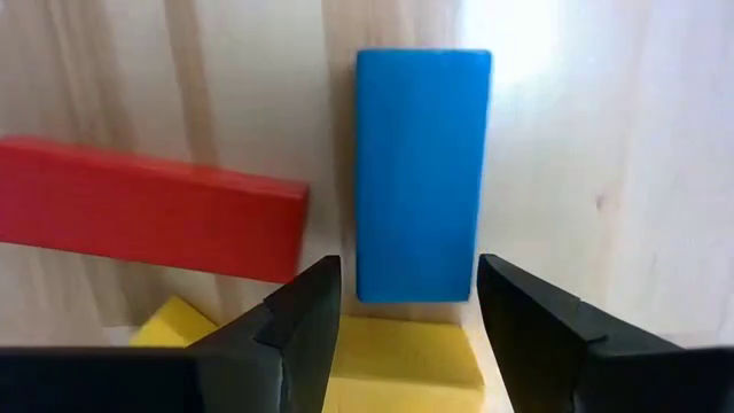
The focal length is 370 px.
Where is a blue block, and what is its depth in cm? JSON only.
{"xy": [421, 172], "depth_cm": 8.6}
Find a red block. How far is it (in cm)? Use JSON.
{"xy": [149, 218], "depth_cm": 10.4}
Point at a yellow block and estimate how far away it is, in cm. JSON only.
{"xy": [401, 349], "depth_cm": 11.6}
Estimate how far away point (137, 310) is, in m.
0.13
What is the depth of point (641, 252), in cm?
12.2
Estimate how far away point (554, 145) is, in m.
0.11
